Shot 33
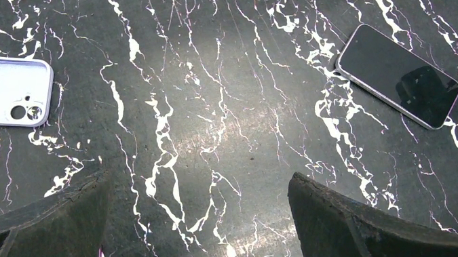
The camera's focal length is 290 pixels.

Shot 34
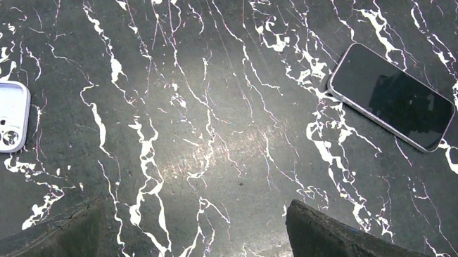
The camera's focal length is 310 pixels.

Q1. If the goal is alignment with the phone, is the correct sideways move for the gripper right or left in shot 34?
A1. Right.

